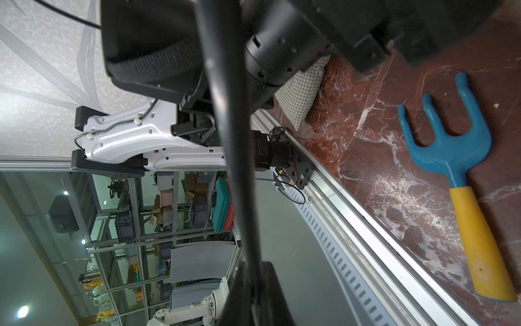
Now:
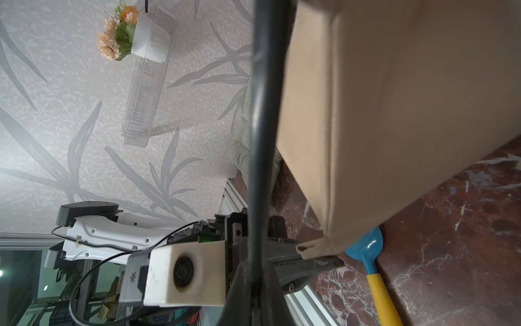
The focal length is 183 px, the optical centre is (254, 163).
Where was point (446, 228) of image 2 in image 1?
out of view
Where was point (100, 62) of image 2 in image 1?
out of view
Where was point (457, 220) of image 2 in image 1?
out of view
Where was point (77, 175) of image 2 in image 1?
[96, 97]
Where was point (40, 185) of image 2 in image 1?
[64, 110]
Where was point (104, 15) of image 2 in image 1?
out of view
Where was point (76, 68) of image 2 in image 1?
out of view
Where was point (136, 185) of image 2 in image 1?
hidden
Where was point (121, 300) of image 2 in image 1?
moved
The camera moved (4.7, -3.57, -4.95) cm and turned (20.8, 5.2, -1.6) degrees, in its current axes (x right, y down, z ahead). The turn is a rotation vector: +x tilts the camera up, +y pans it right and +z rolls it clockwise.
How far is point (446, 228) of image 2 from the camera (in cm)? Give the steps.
Match in image 1: out of view, so can't triangulate
Depth by eye ≈ 20.5 cm
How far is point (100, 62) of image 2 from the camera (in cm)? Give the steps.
Match in image 1: out of view, so can't triangulate
Depth by eye ≈ 53.6 cm
